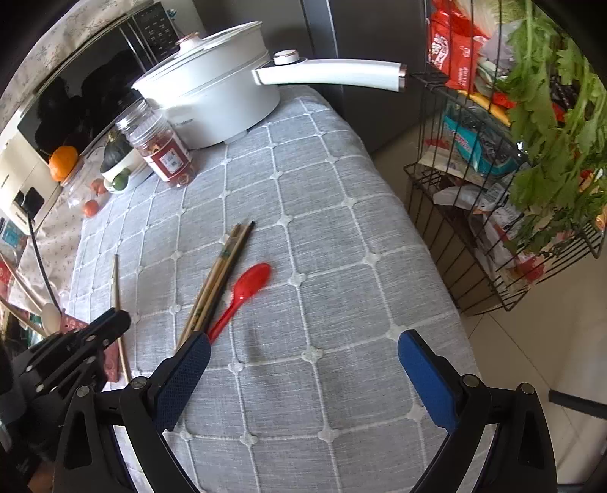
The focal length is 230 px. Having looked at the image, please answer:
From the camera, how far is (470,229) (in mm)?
293

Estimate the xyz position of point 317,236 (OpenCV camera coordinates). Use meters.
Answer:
(0.012, -0.030, 0.232)

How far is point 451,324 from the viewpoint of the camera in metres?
0.169

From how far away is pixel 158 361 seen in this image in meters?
0.210

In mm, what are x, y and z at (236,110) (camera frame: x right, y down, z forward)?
(-104, -238, 286)

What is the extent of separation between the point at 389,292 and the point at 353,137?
0.769 ft

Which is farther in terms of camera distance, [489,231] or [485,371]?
[485,371]

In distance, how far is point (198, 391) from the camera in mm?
189

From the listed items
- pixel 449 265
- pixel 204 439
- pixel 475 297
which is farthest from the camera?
pixel 449 265

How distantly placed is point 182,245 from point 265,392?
20.3 centimetres

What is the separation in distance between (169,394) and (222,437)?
149mm

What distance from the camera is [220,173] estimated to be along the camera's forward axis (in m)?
0.307

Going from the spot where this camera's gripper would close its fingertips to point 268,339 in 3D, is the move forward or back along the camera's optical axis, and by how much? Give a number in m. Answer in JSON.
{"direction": "forward", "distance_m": 0.071}

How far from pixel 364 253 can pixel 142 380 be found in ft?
0.651

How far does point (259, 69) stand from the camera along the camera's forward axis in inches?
9.50

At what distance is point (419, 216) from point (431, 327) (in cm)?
30.7

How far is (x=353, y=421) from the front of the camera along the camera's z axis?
15.3 centimetres

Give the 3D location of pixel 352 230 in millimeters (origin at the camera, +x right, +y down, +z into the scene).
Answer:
(46, -36, 227)

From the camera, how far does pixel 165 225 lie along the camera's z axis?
28.9 cm

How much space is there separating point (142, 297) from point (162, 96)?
285 mm

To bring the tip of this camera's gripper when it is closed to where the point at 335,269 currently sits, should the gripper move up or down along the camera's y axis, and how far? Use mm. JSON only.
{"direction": "up", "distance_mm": 34}

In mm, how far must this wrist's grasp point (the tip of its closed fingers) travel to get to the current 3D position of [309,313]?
74

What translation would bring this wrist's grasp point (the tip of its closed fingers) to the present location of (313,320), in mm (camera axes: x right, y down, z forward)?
(6, 10, 70)

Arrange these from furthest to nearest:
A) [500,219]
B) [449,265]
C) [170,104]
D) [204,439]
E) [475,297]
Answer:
[449,265], [475,297], [170,104], [500,219], [204,439]

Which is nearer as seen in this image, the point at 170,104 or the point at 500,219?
the point at 500,219

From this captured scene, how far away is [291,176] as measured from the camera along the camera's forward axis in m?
0.272

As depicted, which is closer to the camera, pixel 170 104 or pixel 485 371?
pixel 170 104
